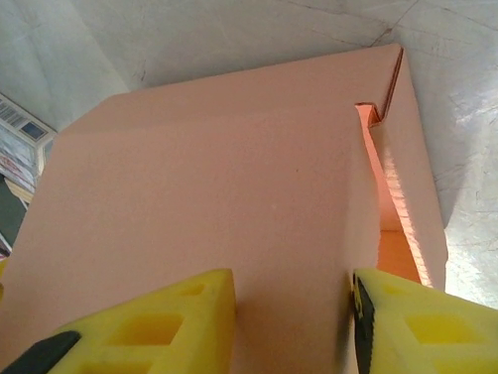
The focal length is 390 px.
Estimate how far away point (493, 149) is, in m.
0.143
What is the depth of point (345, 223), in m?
0.097
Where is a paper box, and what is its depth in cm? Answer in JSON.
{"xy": [242, 171], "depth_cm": 11.7}
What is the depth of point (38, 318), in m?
0.135
